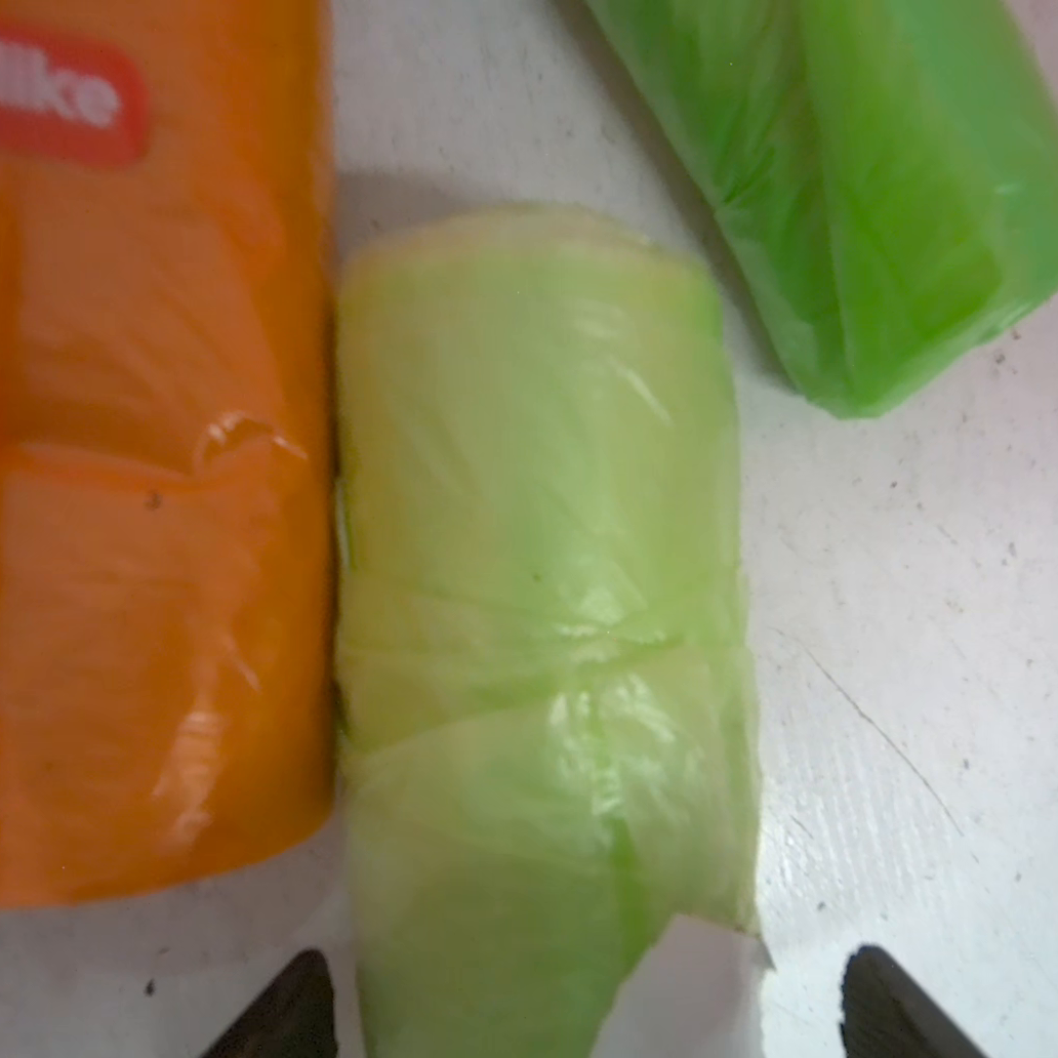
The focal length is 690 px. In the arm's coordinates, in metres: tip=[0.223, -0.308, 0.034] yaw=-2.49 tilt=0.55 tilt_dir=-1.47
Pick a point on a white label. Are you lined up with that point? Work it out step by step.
White label: at (669, 1057)
Going straight down, the gripper lands at: (580, 993)
Error right in the image ≈ 0.002 m
Error up in the image ≈ 0.006 m, ignoring height (the point only appears below the landing spot because of the viewpoint)
Image right, in the arm's axes = (cos(yaw), sin(yaw)) = (cos(-2.49), sin(-2.49)) = (-0.795, -0.606)
Image up, in the arm's axes = (-sin(yaw), cos(yaw)) = (0.606, -0.795)
Move = error right · image right + error up · image up = 0.002 · (-0.795, -0.606) + 0.006 · (0.606, -0.795) = (0.002, -0.006) m
Goal = tip + move = (0.223, -0.308) + (0.002, -0.006) = (0.225, -0.314) m
Distance to move = √(0.002² + (-0.006)²) = 0.006 m
Lined up (within 0.02 m)? 0.006 < 0.02, so yes
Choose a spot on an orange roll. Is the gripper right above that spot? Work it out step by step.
Orange roll: at (71, 534)
Going straight down, the gripper lands at: (580, 993)
Error right in the image ≈ -0.054 m
Error up in the image ≈ 0.056 m
Image right, in the arm's axes = (cos(yaw), sin(yaw)) = (cos(-2.49), sin(-2.49)) = (-0.795, -0.606)
Image up, in the arm's axes = (-sin(yaw), cos(yaw)) = (0.606, -0.795)
Move = error right · image right + error up · image up = -0.054 · (-0.795, -0.606) + 0.056 · (0.606, -0.795) = (0.077, -0.012) m
Goal = tip + move = (0.223, -0.308) + (0.077, -0.012) = (0.300, -0.320) m
Distance to move = √(0.077² + (-0.012)²) = 0.078 m
Lined up (within 0.02 m)? 0.078 ≥ 0.02, so no
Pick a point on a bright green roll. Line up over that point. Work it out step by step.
Bright green roll: at (902, 194)
Going straight down, the gripper lands at: (580, 993)
Error right in the image ≈ 0.035 m
Error up in the image ≈ 0.097 m
Image right, in the arm's axes = (cos(yaw), sin(yaw)) = (cos(-2.49), sin(-2.49)) = (-0.795, -0.606)
Image up, in the arm's axes = (-sin(yaw), cos(yaw)) = (0.606, -0.795)
Move = error right · image right + error up · image up = 0.035 · (-0.795, -0.606) + 0.097 · (0.606, -0.795) = (0.031, -0.098) m
Goal = tip + move = (0.223, -0.308) + (0.031, -0.098) = (0.254, -0.406) m
Distance to move = √(0.031² + (-0.098)²) = 0.103 m
Already lined up (within 0.02 m)? 0.103 ≥ 0.02, so no
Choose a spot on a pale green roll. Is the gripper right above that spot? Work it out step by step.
Pale green roll: at (530, 638)
Going straight down, the gripper lands at: (580, 993)
Error right in the image ≈ -0.013 m
Error up in the image ≈ 0.048 m
Image right, in the arm's axes = (cos(yaw), sin(yaw)) = (cos(-2.49), sin(-2.49)) = (-0.795, -0.606)
Image up, in the arm's axes = (-sin(yaw), cos(yaw)) = (0.606, -0.795)
Move = error right · image right + error up · image up = -0.013 · (-0.795, -0.606) + 0.048 · (0.606, -0.795) = (0.039, -0.030) m
Goal = tip + move = (0.223, -0.308) + (0.039, -0.030) = (0.262, -0.338) m
Distance to move = √(0.039² + (-0.030)²) = 0.049 m
Lined up (within 0.02 m)? 0.049 ≥ 0.02, so no
